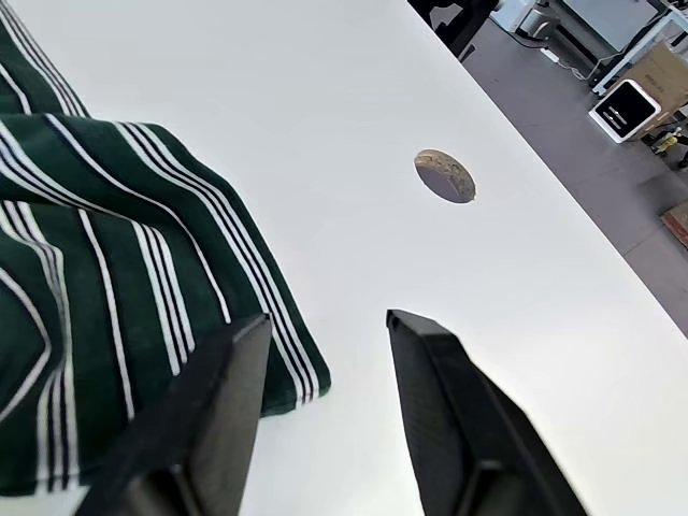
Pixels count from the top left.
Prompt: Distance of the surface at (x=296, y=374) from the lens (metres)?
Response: ~0.138 metres

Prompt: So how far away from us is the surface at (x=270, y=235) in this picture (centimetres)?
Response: ~16.6 centimetres

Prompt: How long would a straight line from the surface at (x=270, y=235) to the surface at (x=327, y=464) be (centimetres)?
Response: ~10.7 centimetres

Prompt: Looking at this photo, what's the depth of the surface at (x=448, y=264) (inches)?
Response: ~8.3 inches

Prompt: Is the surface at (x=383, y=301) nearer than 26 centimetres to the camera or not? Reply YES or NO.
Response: YES

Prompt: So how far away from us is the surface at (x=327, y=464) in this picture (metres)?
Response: ~0.130 metres

